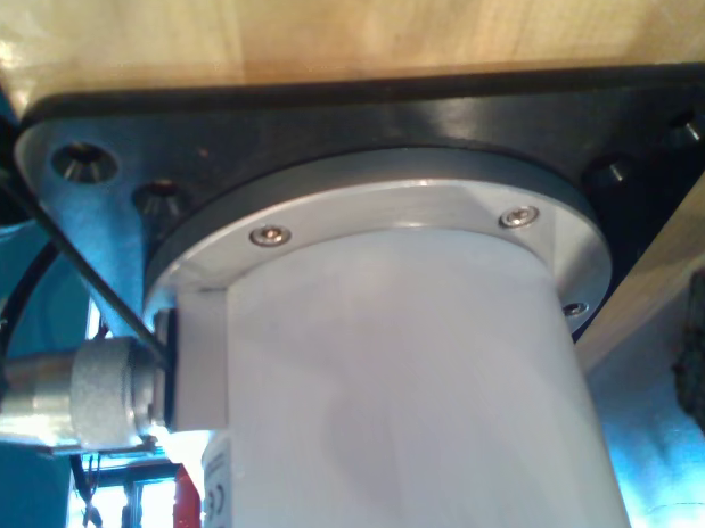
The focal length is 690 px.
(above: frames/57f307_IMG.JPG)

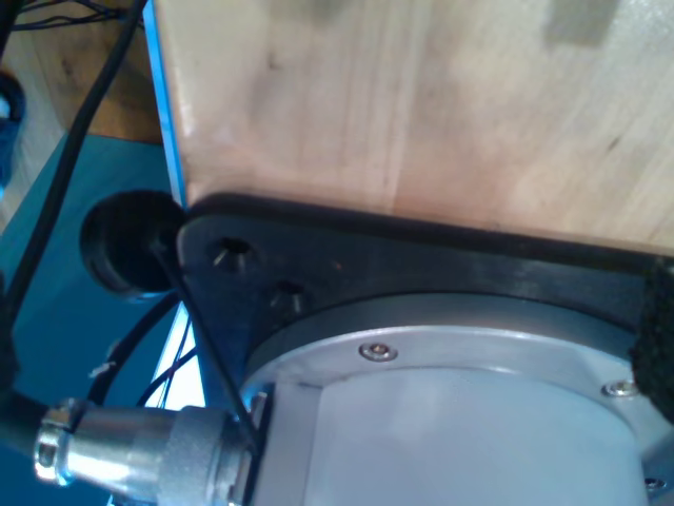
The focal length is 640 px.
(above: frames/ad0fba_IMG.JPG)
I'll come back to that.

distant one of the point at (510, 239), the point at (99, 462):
the point at (99, 462)
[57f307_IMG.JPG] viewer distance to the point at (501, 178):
14.1cm
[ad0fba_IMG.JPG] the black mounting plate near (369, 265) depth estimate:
13.0cm
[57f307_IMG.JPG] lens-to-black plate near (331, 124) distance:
12.9cm
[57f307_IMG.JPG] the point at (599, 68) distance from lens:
13.2cm
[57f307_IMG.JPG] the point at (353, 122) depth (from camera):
12.9cm
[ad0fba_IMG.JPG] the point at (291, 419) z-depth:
14.8cm
